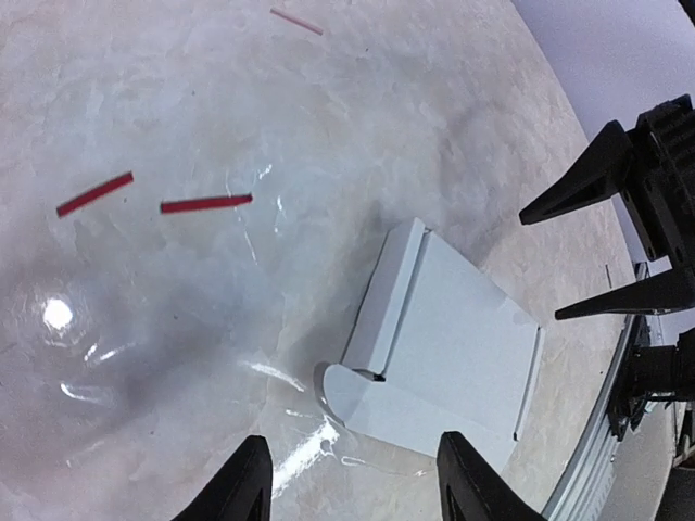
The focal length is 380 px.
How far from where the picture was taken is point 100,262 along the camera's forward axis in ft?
0.420

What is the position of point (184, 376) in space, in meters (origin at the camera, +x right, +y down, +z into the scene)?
(-0.066, 0.046, 0.139)

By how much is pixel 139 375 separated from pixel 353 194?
13.5cm

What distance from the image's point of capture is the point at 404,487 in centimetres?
18.7

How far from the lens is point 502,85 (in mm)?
318

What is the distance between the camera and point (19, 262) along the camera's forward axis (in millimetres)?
109

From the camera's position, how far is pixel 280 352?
16.4 cm

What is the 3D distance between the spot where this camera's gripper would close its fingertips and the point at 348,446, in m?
0.089

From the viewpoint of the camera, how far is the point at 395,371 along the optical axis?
0.532 ft

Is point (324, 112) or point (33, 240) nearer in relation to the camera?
point (33, 240)

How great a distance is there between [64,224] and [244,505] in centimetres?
12.3

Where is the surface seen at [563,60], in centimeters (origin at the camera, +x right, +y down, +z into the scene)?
(30.3, -28.5, 43.2)

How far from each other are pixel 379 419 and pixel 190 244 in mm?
109

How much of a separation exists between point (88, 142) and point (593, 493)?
0.531m

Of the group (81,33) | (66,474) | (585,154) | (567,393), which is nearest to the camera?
(66,474)

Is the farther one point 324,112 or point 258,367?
point 324,112

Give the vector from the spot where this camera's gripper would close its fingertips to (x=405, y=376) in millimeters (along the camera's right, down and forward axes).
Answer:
(24, 0, 71)

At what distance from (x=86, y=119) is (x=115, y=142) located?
18 millimetres

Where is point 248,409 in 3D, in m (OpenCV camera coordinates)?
(-0.043, 0.063, 0.151)

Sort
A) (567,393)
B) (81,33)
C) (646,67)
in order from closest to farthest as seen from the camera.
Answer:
(81,33) → (567,393) → (646,67)

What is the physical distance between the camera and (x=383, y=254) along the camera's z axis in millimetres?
197

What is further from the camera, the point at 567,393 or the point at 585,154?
the point at 567,393

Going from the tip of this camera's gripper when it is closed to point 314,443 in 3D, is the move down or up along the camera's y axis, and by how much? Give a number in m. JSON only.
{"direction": "down", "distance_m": 0.034}

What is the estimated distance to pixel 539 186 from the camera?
0.319 metres

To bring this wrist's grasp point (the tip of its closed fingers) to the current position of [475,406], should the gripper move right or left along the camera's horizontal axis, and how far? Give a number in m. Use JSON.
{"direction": "right", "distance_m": 0.066}

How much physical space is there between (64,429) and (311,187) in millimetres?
155

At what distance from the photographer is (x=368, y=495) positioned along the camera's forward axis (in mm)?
175
